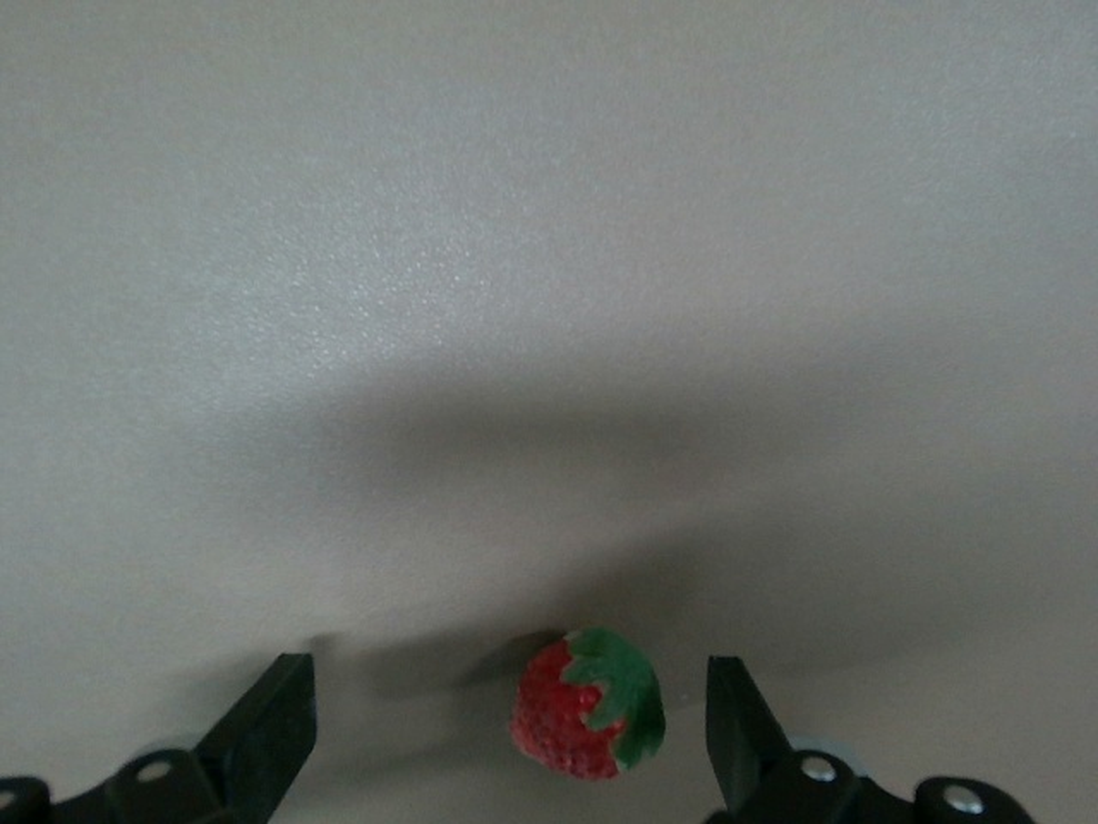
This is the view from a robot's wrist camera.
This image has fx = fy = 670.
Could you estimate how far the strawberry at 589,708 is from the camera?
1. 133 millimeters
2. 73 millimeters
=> 1.
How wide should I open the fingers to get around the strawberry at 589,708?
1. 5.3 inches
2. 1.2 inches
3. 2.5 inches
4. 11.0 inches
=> 2.
